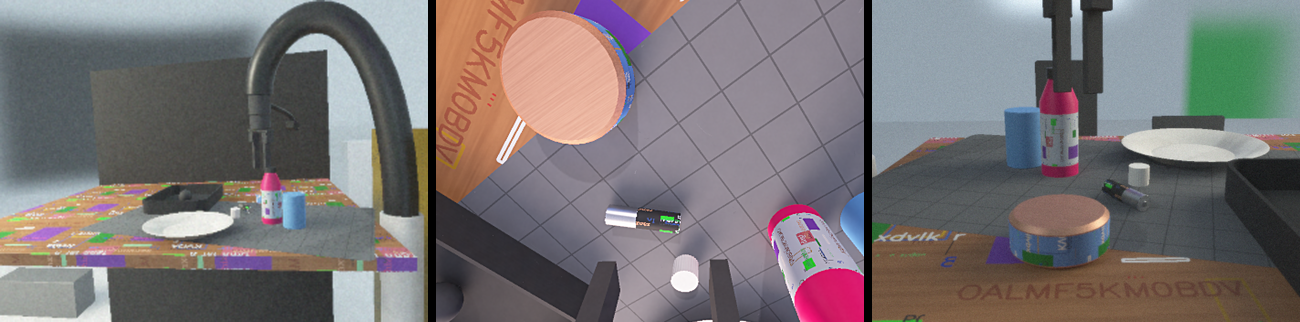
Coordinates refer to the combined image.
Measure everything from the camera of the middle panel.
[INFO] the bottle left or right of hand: Right
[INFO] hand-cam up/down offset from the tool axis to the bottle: Down 3 centimetres
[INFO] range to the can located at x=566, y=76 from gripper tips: 14 centimetres
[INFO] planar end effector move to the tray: Left 21 centimetres / down 17 centimetres
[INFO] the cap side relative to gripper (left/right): Right
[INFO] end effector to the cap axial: 9 centimetres
